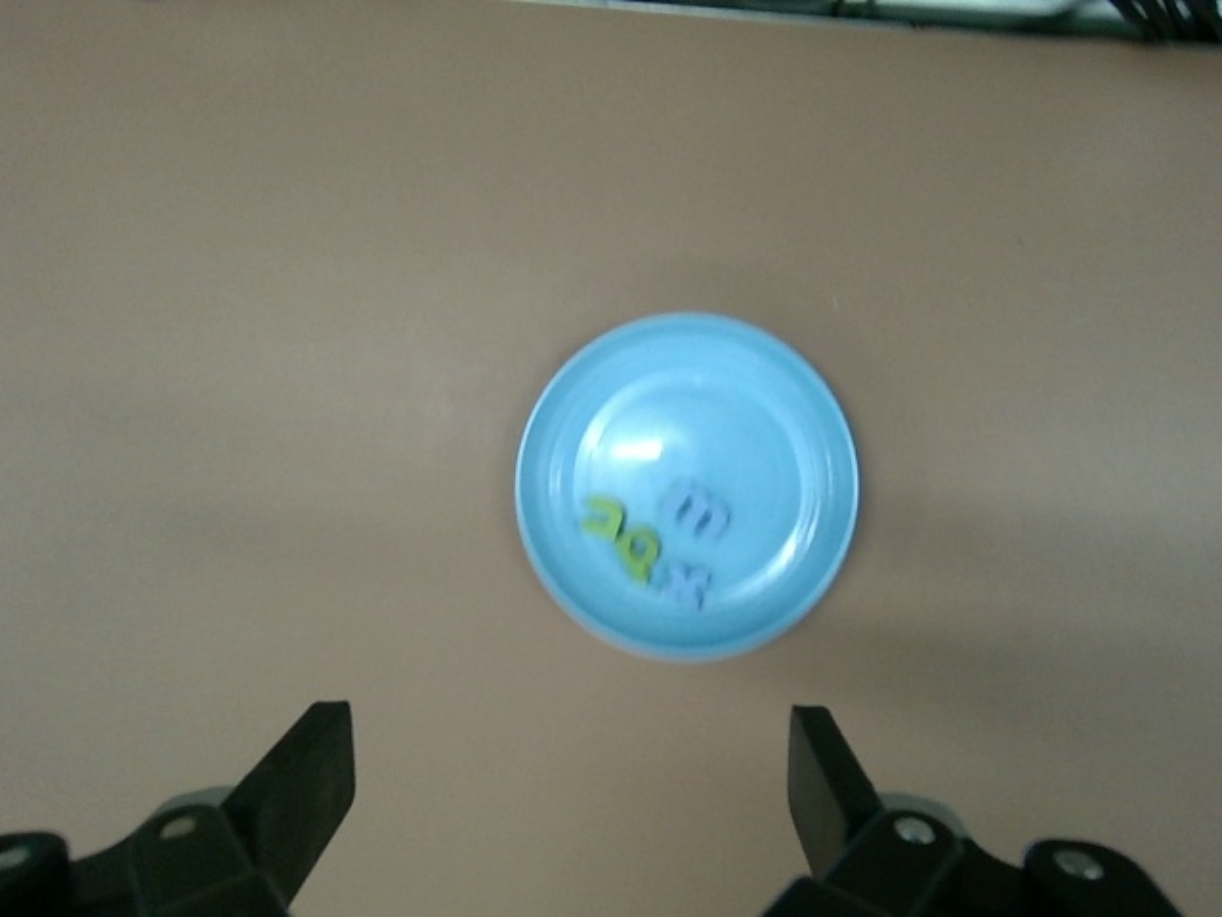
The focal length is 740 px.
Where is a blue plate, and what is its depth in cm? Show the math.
Location: (690, 463)
Edges: (687, 314), (687, 660)
Size in the image = 660 - 314 = 346 px
Physical size ≈ 20.1 cm
Depth = focal length * physical size / size in the image = 740 * 20.1 / 346 = 43.0 cm
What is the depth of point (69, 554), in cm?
51.0
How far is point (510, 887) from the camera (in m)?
0.47
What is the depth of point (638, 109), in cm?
45.5
